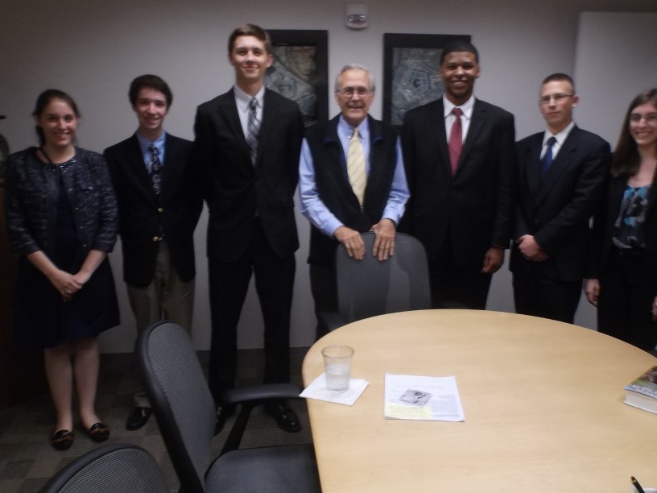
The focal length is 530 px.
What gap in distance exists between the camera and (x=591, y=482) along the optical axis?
1043 millimetres

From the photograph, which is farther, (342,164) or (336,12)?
(336,12)

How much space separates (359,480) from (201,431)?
0.46 m

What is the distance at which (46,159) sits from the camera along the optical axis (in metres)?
2.41

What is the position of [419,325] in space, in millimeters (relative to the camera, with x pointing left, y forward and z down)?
(-343, 1954, 294)

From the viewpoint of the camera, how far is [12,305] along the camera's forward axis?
112 inches

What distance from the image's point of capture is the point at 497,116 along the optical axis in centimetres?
257

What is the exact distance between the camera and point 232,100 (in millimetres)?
2519

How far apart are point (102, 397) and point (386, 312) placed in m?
1.80

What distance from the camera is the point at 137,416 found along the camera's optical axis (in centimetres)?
276

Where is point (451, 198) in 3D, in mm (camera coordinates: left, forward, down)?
(-606, 2588, -235)

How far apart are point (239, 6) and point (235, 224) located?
157 cm

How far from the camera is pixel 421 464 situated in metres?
1.12

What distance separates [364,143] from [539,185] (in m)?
0.88

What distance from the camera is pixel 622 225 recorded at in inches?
92.6

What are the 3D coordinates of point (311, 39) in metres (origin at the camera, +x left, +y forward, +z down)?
(0.10, 3.37, -1.29)

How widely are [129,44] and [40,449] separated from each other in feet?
7.64

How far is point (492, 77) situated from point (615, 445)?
2.89 m

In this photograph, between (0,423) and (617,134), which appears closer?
(0,423)

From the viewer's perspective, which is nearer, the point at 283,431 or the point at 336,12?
the point at 283,431

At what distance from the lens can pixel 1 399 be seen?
289 centimetres
